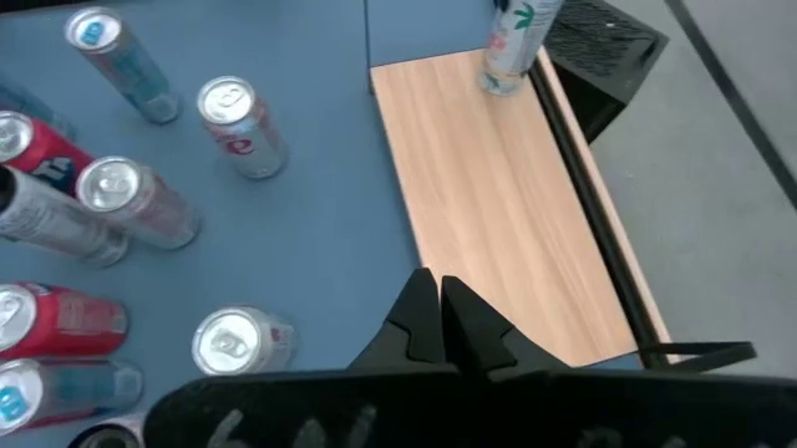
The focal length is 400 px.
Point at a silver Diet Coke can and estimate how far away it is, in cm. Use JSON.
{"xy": [122, 192], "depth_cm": 35.6}
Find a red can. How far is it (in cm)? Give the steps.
Location: (59, 322)
Edges: (64, 289), (64, 355)
Apparent size = 355 − 289 = 66 px
Physical size ≈ 5.7 cm
Distance from the camera = focal length × physical size / apparent size = 400 × 5.7 / 66 = 34.5 cm
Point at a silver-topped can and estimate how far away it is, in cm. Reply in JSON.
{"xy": [244, 340], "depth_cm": 32.4}
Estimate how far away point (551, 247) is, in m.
0.442
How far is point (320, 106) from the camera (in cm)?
53.5
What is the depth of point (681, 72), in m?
1.632
